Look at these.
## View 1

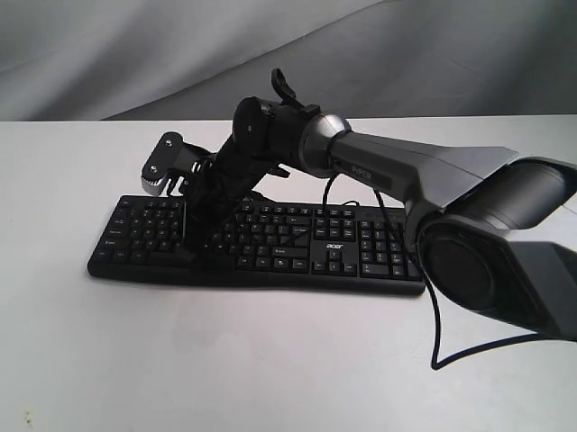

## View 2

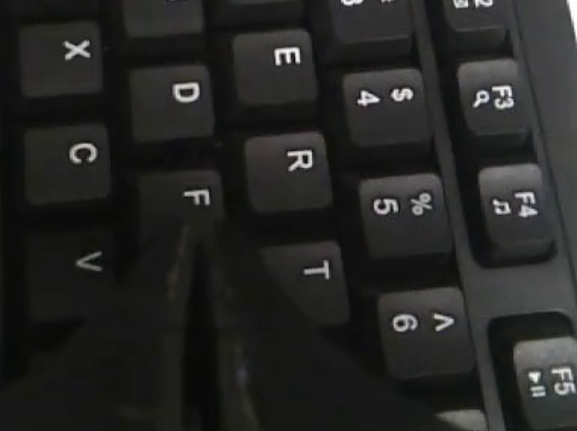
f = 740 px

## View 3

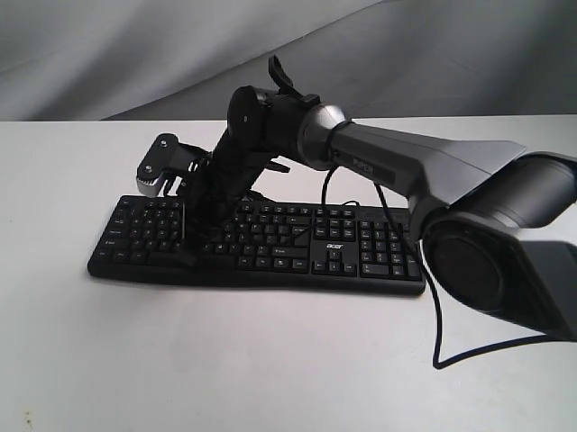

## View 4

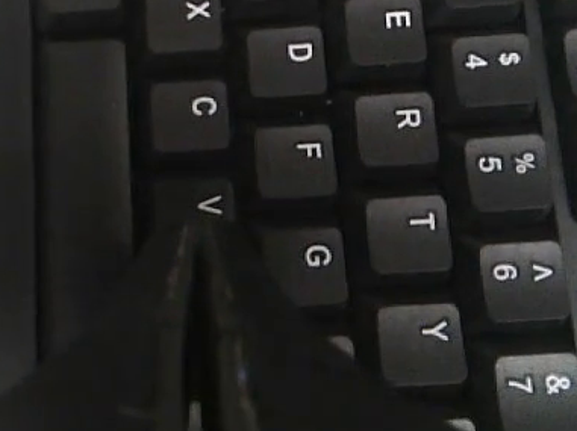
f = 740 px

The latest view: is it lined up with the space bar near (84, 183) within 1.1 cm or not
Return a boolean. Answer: False
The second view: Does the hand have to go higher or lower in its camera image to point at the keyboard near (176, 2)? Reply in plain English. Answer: Shift up, then it points at the keyboard near (176, 2).
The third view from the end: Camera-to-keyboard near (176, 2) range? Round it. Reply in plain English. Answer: 14 cm or so.
